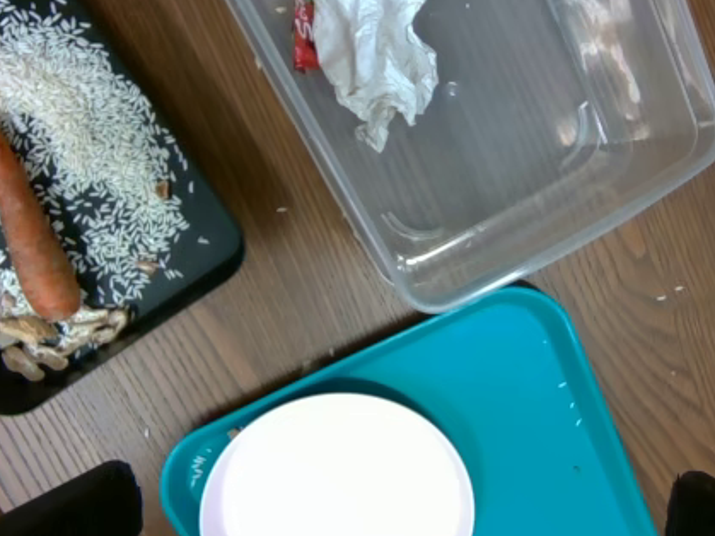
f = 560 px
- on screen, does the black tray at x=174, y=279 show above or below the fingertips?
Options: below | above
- above
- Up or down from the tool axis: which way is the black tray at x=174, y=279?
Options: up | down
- down
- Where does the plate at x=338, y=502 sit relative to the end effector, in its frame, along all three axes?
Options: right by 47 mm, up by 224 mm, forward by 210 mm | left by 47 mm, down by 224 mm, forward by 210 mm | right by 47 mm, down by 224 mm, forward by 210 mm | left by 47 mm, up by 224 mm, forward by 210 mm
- left by 47 mm, down by 224 mm, forward by 210 mm
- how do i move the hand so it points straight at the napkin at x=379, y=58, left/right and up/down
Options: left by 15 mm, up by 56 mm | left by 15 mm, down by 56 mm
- left by 15 mm, up by 56 mm
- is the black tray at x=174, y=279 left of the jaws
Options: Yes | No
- Yes
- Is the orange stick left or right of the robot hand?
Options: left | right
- left
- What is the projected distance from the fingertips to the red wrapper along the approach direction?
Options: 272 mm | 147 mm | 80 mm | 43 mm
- 272 mm
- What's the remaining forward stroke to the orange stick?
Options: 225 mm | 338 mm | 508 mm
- 225 mm
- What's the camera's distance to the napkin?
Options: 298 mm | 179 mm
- 298 mm
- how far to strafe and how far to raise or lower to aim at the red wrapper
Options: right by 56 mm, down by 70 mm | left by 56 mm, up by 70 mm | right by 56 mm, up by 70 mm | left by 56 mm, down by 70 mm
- left by 56 mm, up by 70 mm
